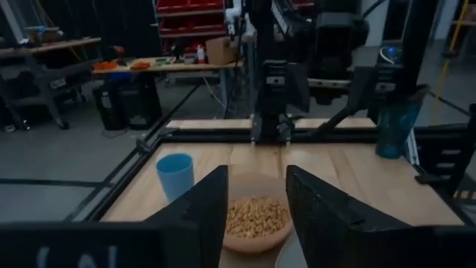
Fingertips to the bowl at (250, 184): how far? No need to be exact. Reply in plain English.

42 cm from the fingertips.

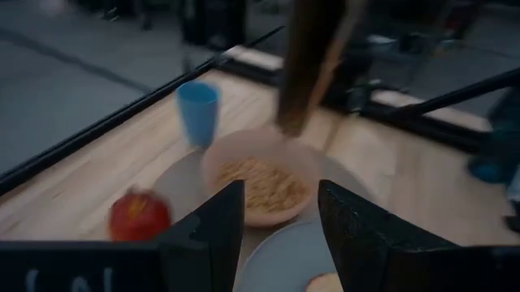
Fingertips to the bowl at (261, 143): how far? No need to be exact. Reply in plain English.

35 cm from the fingertips.

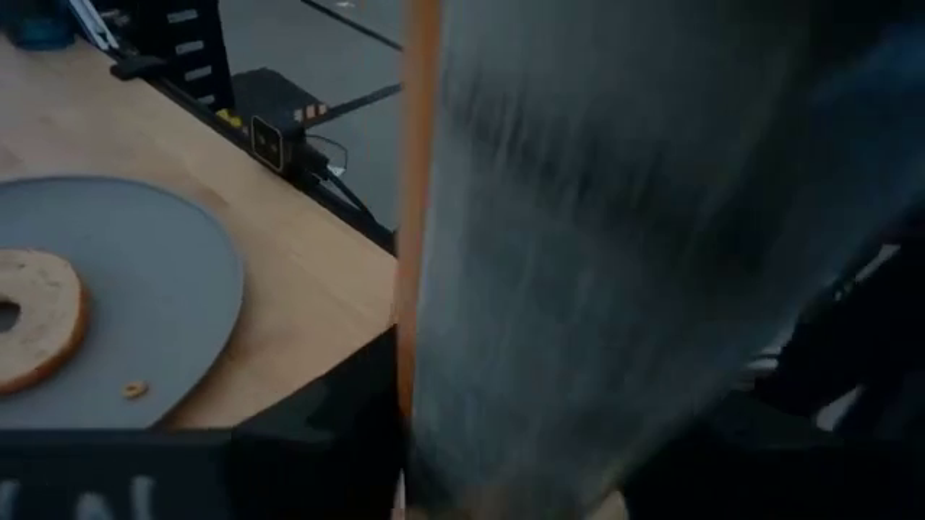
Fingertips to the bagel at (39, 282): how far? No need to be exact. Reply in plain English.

36 cm from the fingertips.

